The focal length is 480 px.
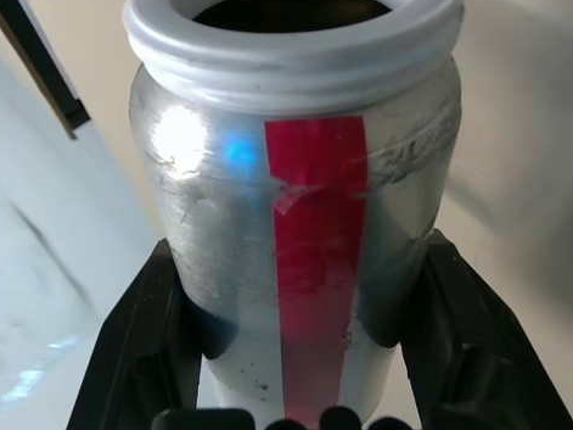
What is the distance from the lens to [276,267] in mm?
71

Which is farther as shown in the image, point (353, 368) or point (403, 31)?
point (353, 368)

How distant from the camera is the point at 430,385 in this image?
0.288ft

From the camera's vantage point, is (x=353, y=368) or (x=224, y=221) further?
(x=353, y=368)

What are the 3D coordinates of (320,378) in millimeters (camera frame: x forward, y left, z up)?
(95, -7, -32)

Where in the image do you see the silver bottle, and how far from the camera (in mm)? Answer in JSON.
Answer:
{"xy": [296, 167], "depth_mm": 60}

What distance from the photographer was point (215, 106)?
0.192ft

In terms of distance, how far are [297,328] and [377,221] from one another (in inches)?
1.00

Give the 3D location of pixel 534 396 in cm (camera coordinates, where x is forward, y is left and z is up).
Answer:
(6.9, -3.5, -2.6)

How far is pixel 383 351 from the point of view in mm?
100

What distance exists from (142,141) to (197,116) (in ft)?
0.043

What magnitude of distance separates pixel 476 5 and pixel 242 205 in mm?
112

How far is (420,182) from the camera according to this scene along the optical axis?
67 millimetres

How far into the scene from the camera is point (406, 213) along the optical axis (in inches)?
2.76

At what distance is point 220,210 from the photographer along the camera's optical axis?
0.066m

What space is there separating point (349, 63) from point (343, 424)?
1.79 inches

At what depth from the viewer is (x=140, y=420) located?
0.075 meters

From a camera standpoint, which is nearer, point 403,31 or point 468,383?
point 403,31
